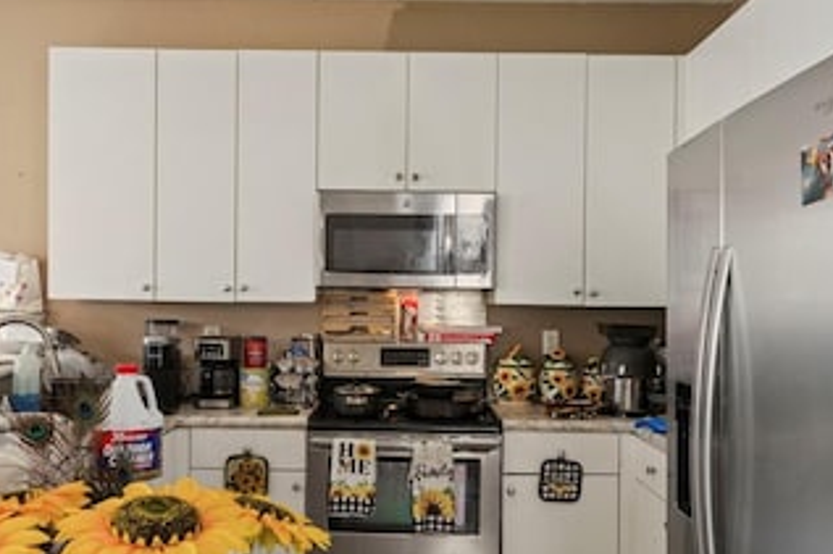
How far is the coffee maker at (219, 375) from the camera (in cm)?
337.9
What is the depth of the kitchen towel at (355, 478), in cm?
291.4
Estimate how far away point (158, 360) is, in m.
3.260
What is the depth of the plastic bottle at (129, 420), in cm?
150.7
